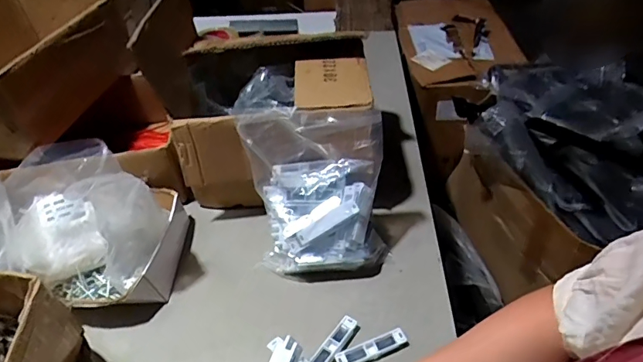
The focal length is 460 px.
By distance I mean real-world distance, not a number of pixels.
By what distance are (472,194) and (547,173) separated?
30.0 centimetres

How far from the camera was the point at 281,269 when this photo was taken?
2.204 ft

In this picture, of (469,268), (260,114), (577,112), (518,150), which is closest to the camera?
(260,114)

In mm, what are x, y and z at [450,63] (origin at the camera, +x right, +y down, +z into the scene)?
(340, -311, 1218)

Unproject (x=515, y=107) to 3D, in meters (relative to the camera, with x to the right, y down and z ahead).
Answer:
(0.385, -0.147, 0.918)

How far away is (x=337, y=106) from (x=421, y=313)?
31.3cm

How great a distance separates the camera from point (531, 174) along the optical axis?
807 millimetres

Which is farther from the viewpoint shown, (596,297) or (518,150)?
(518,150)

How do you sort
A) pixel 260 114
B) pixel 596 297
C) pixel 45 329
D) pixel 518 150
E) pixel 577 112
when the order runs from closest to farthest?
pixel 596 297
pixel 45 329
pixel 260 114
pixel 518 150
pixel 577 112

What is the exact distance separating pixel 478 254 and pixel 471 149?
27.2 centimetres

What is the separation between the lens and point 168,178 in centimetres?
73.0

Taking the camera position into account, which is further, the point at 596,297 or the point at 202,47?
the point at 202,47

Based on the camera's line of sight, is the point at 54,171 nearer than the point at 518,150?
Yes

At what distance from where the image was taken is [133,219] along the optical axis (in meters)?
0.611

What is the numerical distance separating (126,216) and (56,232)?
12.1cm

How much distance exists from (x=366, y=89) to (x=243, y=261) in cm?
31.7

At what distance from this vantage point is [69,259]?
0.636 meters

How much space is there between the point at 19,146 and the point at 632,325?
0.741 meters

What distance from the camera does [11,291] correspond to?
0.486 m

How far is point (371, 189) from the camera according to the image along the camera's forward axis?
25.90 inches

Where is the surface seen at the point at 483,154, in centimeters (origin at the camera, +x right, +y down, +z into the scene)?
(31.6, -5.2, 90.0)

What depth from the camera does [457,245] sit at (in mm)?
1031

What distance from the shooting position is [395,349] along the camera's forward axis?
0.583m
